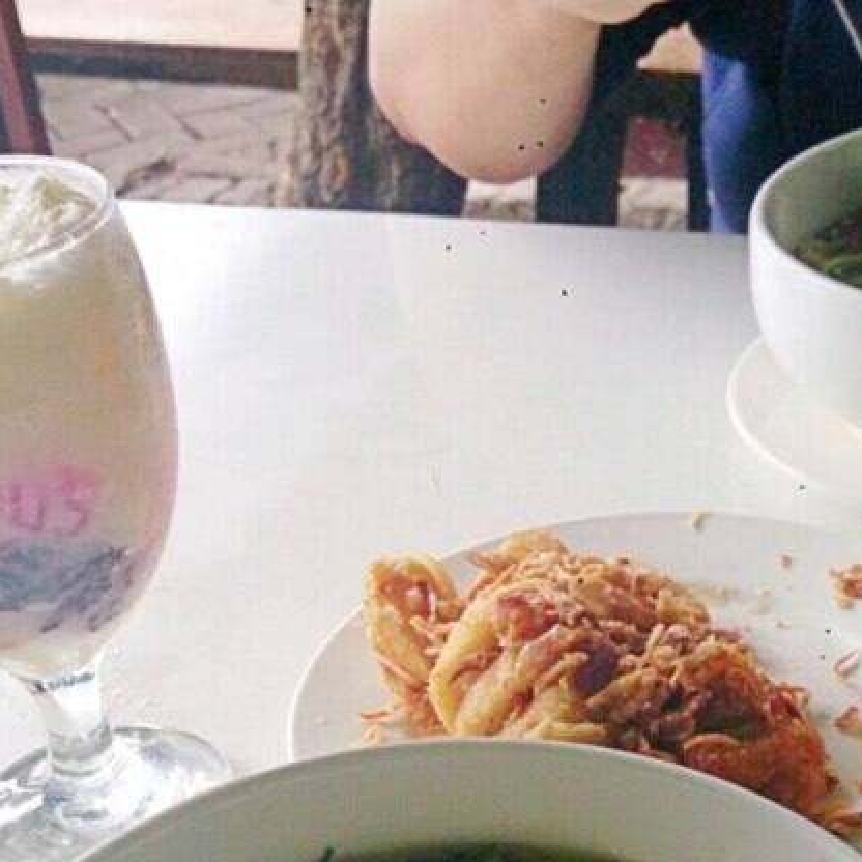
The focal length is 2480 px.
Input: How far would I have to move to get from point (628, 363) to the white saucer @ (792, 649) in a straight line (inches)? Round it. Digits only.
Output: 7
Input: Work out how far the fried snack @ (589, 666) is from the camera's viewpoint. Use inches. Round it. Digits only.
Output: 21
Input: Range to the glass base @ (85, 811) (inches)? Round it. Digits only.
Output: 22
